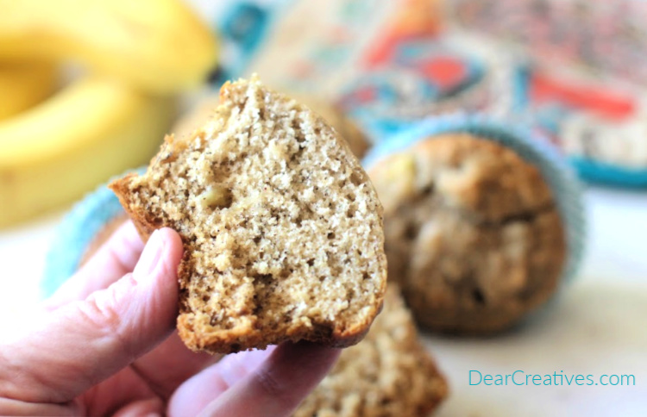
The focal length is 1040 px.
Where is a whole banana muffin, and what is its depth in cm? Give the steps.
Pixel: (468, 233)
Opposite edges: (417, 143), (520, 319)
Size in pixels = sqrt((520 - 417)**2 + (319 - 143)**2) = 204 px
Physical size ~ 6.1 cm
Depth = focal length * physical size / size in pixels = 1040 * 6.1 / 204 = 31.1 cm
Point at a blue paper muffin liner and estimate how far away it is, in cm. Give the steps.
Pixel: (526, 152)
Opposite edges: (423, 121), (583, 208)
Size in pixels = sqrt((583 - 423)**2 + (208 - 121)**2) = 182 px
Physical size ~ 5.6 cm
Depth = focal length * physical size / size in pixels = 1040 * 5.6 / 182 = 32.0 cm
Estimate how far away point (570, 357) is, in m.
0.315
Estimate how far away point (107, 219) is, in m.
0.291
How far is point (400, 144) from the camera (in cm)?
32.1
